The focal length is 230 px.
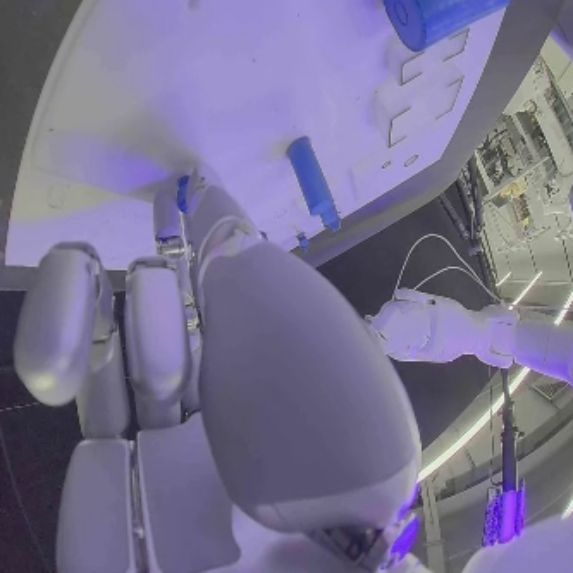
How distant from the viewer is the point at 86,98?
2.35 inches

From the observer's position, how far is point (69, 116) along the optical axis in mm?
61

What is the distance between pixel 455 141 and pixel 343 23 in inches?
12.94

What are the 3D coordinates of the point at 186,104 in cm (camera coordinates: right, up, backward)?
(-4.6, 6.9, -8.9)

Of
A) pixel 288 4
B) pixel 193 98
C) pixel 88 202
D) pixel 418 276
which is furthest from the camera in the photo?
pixel 418 276

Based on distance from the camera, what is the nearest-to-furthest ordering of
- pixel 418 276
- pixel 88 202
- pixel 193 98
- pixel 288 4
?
pixel 288 4, pixel 193 98, pixel 88 202, pixel 418 276

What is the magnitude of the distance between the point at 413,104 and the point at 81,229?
25.7 centimetres

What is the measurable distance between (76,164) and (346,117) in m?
0.173

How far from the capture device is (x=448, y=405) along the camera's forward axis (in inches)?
32.59

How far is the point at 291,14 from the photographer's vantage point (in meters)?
0.070

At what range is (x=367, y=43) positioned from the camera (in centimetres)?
9.4

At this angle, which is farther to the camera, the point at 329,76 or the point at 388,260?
the point at 388,260

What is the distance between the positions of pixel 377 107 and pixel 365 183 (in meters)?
0.120

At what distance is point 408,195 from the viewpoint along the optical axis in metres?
0.464

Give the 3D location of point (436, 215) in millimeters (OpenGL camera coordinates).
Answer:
(514, 180, -696)

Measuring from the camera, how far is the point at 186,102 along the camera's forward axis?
3.47 inches

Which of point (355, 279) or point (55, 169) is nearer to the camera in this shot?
point (55, 169)

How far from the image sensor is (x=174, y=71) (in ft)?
0.237

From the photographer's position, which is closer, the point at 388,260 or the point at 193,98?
the point at 193,98

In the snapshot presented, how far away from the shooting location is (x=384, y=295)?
727mm

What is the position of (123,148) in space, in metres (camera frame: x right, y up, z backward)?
(-0.084, 0.057, -0.093)

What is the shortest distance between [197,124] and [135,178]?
49mm

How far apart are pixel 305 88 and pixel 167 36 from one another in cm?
7.7
